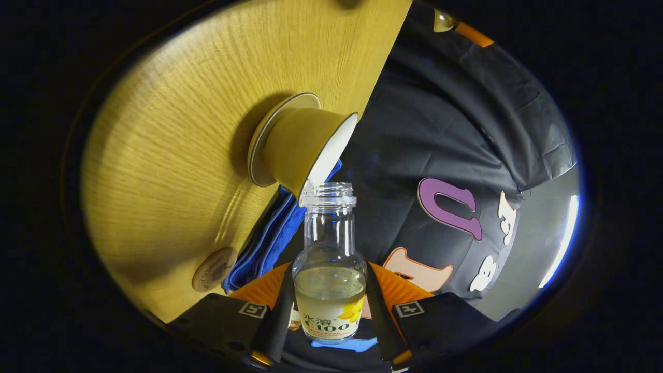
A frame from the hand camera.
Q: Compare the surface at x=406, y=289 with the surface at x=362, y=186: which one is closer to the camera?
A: the surface at x=406, y=289
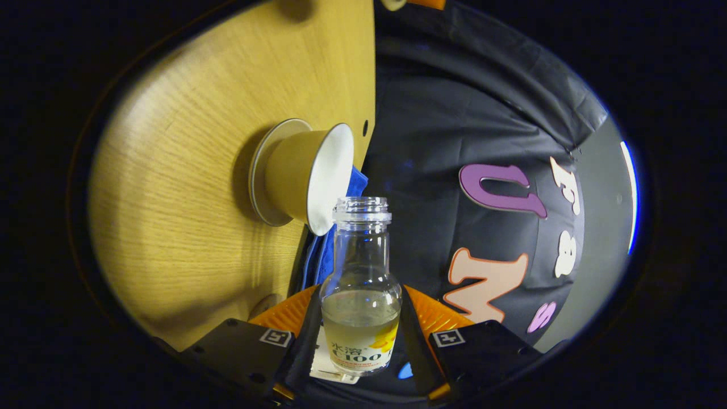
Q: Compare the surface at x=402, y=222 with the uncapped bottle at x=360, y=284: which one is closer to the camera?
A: the uncapped bottle at x=360, y=284
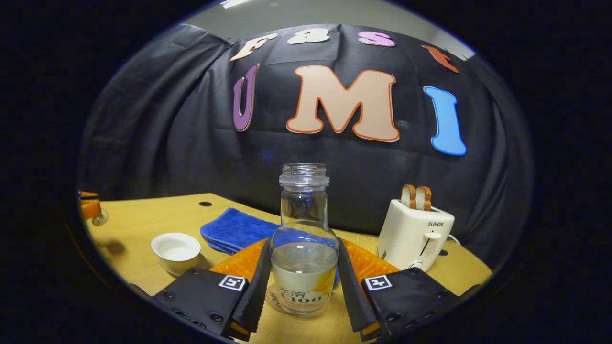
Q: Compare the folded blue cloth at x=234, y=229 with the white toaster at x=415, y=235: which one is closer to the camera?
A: the white toaster
